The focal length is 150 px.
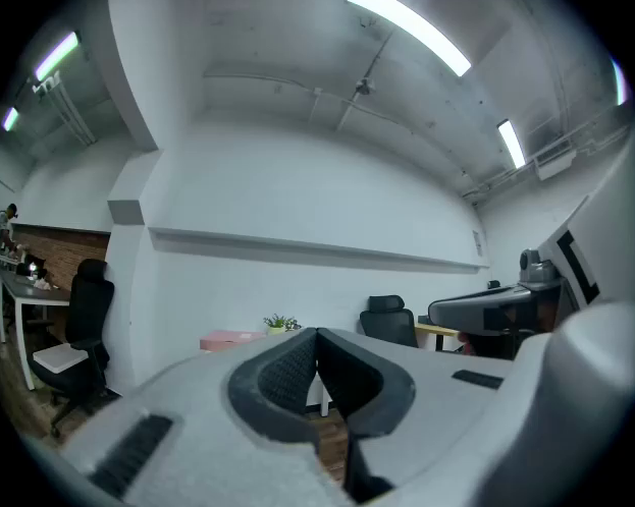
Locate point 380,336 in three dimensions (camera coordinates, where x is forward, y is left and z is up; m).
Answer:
(1.124, -0.518, -0.681)

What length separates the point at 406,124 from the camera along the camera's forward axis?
1.544m

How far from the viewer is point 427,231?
172.3cm

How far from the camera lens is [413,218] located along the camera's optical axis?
1681 millimetres

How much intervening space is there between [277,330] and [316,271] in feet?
1.871

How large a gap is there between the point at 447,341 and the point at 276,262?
2.524 metres

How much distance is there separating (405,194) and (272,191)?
1.607 metres

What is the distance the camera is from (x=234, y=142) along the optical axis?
3.948 ft

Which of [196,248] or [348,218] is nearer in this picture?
[196,248]

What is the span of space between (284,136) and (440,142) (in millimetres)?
2304

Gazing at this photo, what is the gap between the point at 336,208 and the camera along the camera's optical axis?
1.348 meters

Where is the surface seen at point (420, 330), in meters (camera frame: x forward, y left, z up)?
(1.298, -1.041, -0.778)

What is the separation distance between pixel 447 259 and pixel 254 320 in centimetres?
242.9

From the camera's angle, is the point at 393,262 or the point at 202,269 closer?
the point at 202,269

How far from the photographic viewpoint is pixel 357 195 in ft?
4.803

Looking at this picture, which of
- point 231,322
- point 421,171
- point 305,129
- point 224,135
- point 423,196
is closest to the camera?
point 231,322

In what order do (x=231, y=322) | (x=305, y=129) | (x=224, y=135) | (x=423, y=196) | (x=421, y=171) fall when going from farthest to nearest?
(x=421, y=171) > (x=423, y=196) > (x=305, y=129) > (x=224, y=135) > (x=231, y=322)

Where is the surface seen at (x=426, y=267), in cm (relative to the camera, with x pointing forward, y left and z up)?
(178.9, -143.7, -18.2)

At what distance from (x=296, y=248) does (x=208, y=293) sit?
2.583 feet

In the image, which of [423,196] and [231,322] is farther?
[423,196]

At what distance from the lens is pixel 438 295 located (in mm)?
1762

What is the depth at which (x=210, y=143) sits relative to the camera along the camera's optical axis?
1.120 metres

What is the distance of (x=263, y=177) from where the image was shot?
1.201 metres
